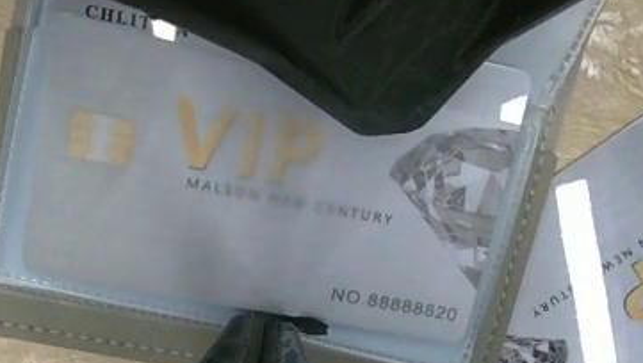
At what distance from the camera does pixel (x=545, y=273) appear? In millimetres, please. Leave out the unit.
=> 154
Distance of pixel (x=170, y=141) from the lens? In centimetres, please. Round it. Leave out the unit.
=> 14
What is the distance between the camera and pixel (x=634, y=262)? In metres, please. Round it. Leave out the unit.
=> 0.15
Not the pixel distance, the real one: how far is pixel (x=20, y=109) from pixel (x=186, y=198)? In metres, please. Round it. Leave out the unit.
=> 0.03
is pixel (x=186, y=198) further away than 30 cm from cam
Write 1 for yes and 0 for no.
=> 0
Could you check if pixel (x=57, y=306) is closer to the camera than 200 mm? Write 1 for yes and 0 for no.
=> 1
